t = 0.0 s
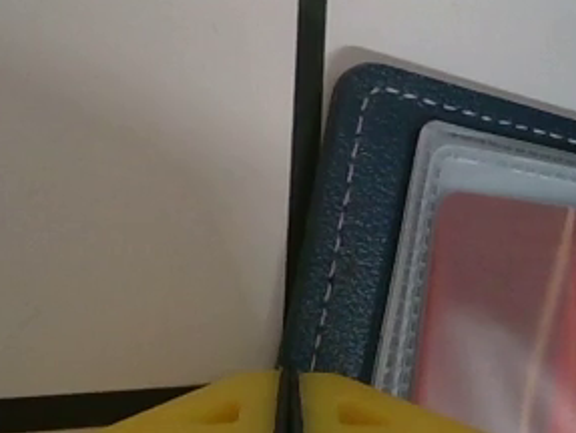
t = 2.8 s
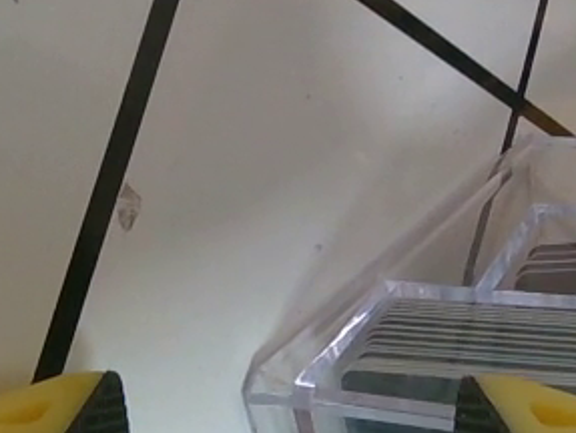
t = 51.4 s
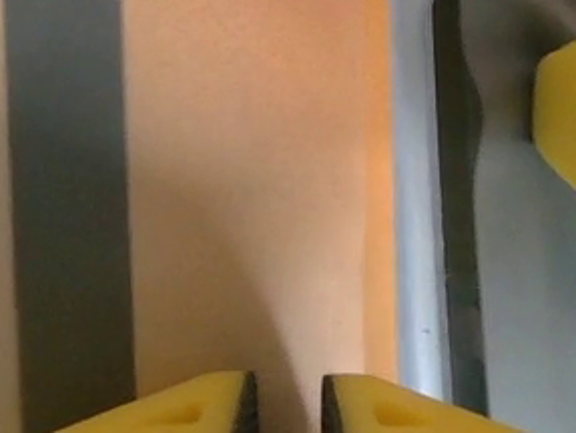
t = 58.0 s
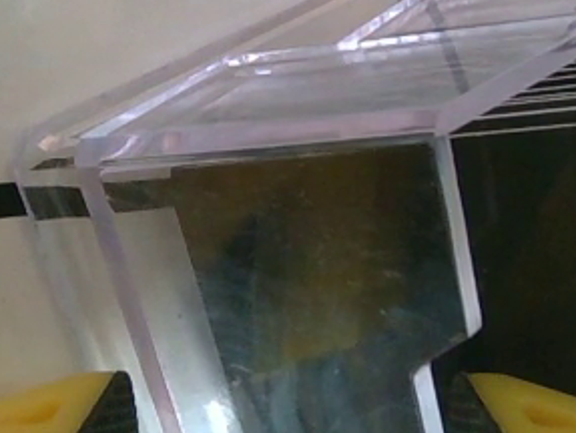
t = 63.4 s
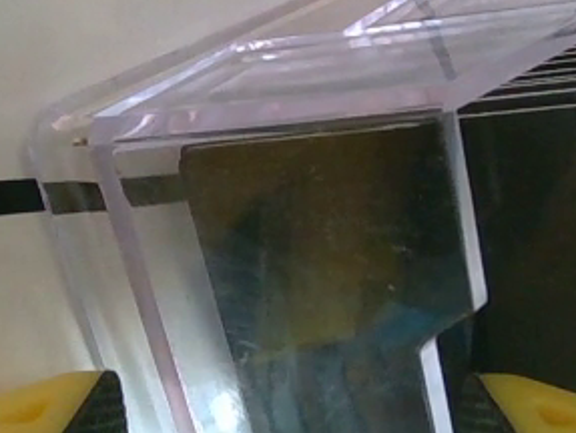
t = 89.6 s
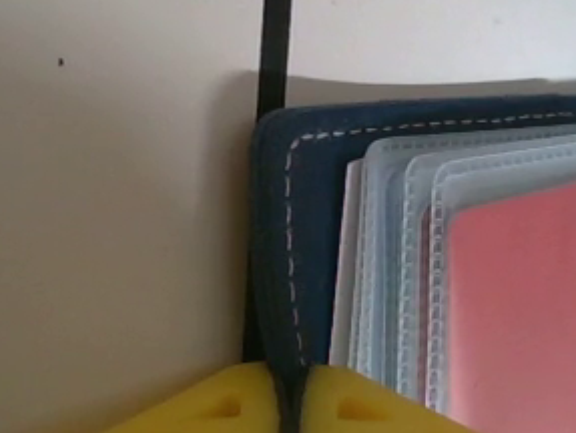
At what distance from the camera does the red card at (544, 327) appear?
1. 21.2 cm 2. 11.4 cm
2.
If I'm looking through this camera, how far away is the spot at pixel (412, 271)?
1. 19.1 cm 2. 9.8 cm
2.
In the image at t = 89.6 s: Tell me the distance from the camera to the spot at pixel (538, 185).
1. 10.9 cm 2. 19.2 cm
1.
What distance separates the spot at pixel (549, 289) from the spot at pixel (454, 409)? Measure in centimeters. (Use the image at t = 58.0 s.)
1.8 cm.
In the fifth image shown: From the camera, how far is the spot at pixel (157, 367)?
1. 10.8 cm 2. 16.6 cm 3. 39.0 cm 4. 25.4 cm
1.
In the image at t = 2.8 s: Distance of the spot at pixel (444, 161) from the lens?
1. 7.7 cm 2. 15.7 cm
2.
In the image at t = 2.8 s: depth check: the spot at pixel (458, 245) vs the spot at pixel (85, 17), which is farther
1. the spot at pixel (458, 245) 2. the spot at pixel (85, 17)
1.
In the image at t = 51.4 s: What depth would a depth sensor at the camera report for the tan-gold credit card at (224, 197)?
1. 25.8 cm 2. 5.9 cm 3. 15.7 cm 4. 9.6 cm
4.
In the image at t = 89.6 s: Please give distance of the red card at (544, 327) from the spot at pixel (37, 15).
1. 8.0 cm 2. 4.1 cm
1.
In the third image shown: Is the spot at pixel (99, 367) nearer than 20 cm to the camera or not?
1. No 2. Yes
2.
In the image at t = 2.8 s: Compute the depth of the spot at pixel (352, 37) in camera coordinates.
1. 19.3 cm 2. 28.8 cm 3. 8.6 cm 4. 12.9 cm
4.
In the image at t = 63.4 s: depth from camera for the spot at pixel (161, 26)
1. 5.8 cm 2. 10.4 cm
2.
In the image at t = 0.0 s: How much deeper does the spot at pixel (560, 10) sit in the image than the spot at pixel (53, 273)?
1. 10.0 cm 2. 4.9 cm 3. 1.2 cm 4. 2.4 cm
4.
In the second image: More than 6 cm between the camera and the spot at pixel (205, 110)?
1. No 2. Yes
2.
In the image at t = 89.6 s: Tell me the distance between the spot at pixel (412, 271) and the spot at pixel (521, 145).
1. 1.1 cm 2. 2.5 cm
2.
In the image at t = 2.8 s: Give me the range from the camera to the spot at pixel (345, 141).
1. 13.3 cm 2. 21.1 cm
1.
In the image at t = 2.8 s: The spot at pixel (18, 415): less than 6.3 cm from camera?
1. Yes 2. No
2.
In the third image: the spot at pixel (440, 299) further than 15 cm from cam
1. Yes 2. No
2.
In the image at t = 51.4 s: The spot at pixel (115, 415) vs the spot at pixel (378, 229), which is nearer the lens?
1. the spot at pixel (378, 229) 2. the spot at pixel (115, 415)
2.
